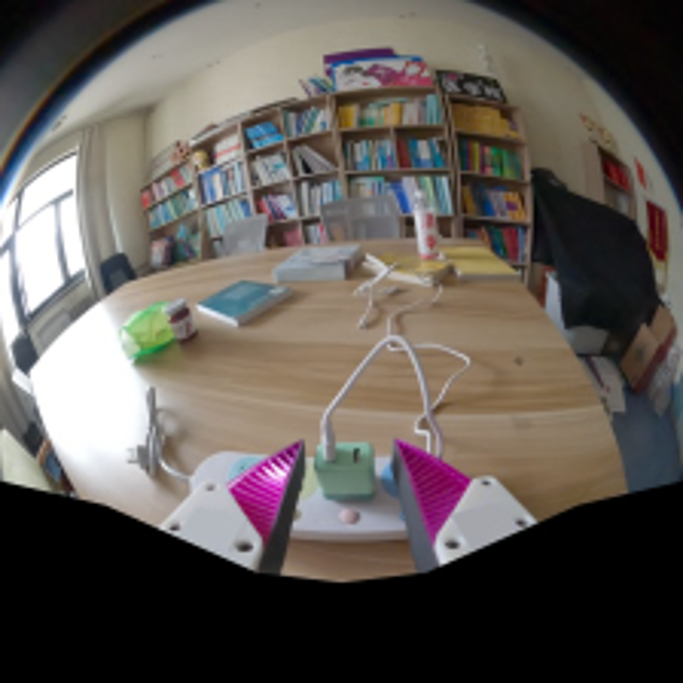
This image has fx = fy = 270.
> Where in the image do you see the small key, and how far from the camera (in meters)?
I don't see any small key in this image.
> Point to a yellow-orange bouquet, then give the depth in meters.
I can't answer that: there isn't a yellow-orange bouquet in the photo.
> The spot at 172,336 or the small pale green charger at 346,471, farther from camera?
the spot at 172,336
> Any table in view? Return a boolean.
true
